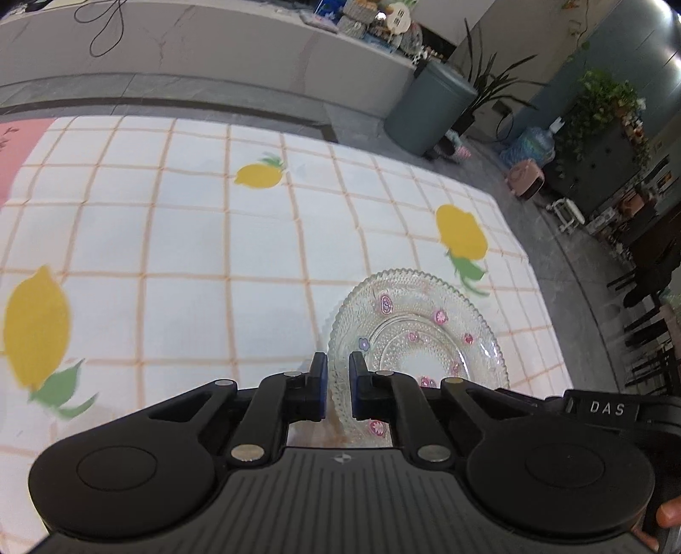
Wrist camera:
Between the grey counter @ [192, 47] and the lemon-print tablecloth @ [192, 256], the one lying at greater depth is the grey counter.
Seen from the camera, the grey bin @ [430, 115] lies at a depth of 107.9 centimetres.
The spot at pixel [549, 100] has a depth from the camera of 149.8 centimetres.
Looking through the camera, the spot at pixel [257, 203] is about 21.0 centimetres away.
From the lens, the spot at pixel [172, 331] is about 14.4 centimetres away.
